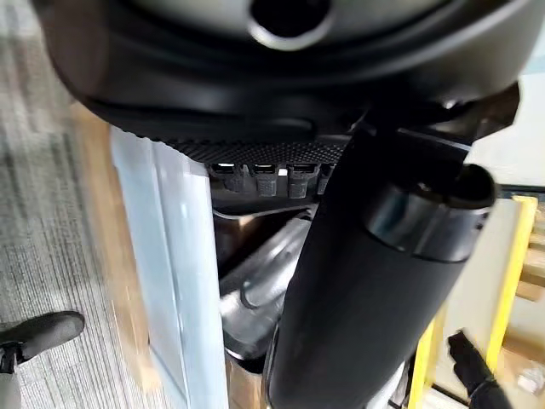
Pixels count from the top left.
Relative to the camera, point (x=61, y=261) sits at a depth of 0.489 m.
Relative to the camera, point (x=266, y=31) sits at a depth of 0.044 m.
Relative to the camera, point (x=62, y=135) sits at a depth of 0.453 m.
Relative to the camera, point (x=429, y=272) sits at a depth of 0.067 m.
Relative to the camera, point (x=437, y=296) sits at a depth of 0.072 m.
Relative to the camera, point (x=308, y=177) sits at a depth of 0.125 m.
